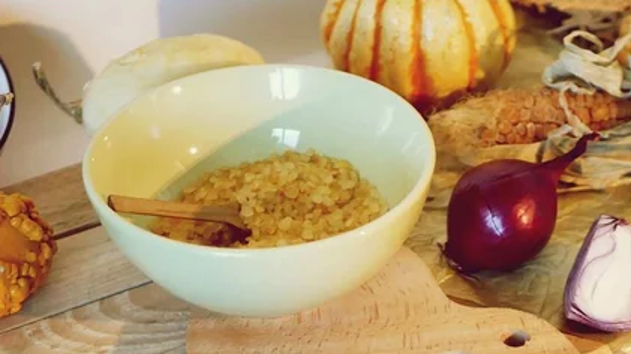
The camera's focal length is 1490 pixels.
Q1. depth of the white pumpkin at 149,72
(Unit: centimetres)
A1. 86.2 cm

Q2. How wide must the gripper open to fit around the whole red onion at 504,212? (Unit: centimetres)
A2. 6.0 cm

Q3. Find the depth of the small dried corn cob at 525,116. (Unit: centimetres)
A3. 92.9 cm

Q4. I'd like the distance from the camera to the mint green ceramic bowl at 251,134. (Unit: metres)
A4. 0.837 m

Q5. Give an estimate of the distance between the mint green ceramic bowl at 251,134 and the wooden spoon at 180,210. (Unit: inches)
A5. 3.7 in

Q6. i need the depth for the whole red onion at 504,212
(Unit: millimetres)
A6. 821 mm

